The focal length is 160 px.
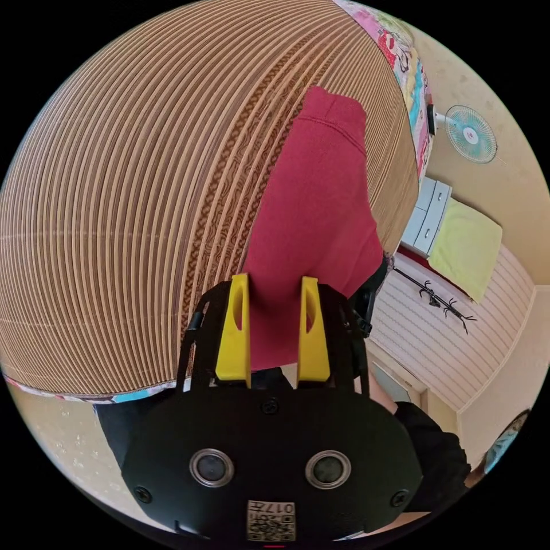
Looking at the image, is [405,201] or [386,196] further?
[405,201]

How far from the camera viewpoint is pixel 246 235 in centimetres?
17.2

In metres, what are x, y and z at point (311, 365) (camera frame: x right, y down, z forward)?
(0.015, 0.039, 0.067)

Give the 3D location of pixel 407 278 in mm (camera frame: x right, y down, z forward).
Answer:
(1788, -34, 1823)

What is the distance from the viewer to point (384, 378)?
1.563m

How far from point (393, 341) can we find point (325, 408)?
9.128 ft

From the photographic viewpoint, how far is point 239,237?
16.8cm

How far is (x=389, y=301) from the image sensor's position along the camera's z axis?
6.911 ft

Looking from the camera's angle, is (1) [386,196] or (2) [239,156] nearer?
(2) [239,156]

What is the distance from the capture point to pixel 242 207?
15.1 cm

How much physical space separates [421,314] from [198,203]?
105.93 inches

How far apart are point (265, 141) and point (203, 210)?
9.1cm

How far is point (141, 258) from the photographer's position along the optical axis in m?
0.111

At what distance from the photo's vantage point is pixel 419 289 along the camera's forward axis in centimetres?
172.5

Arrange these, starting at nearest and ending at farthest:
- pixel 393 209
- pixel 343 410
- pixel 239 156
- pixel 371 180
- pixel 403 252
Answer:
pixel 343 410 → pixel 239 156 → pixel 371 180 → pixel 393 209 → pixel 403 252

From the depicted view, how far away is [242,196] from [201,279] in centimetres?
9.6

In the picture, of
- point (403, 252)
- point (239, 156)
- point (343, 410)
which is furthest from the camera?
point (403, 252)

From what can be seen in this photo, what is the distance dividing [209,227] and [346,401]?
16.2 centimetres

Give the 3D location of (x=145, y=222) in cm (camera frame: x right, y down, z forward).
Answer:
(-11.0, -4.8, 10.1)

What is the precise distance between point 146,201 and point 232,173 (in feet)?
0.259

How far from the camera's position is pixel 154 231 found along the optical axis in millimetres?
110

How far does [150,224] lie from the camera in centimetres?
10.5

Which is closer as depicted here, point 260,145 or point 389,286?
point 260,145
